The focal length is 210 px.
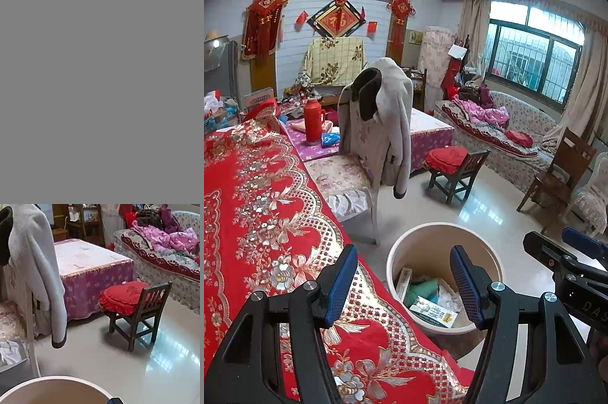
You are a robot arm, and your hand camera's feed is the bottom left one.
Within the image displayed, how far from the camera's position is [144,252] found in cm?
237.7

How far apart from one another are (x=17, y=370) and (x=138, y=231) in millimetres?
2063

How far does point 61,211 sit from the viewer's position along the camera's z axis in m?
3.274

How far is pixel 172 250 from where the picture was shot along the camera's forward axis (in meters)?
2.326

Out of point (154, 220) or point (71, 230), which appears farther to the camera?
point (71, 230)

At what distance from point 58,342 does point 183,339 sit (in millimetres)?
1224

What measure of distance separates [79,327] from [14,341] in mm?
891

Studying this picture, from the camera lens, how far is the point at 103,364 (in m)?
1.401

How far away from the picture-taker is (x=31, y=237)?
648mm

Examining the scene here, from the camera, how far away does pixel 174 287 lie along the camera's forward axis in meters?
2.238

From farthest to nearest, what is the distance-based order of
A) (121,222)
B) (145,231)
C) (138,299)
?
(121,222) > (145,231) > (138,299)

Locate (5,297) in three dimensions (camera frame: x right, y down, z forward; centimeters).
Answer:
(-52.6, -4.6, 112.8)

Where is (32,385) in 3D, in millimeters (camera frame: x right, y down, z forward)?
(-130, 162, 388)

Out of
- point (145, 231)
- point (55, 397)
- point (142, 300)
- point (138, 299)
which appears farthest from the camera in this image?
point (145, 231)

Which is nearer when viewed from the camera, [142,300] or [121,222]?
[142,300]

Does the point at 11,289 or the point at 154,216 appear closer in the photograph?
the point at 11,289

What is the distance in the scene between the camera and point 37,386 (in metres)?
0.394

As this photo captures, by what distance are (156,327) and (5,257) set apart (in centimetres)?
121.2

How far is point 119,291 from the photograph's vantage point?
1496mm

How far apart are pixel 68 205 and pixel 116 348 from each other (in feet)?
8.793

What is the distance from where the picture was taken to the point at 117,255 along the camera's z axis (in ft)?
6.474

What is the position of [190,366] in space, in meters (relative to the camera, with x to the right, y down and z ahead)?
(0.700, 0.418, 1.461)

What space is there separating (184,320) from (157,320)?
575 millimetres
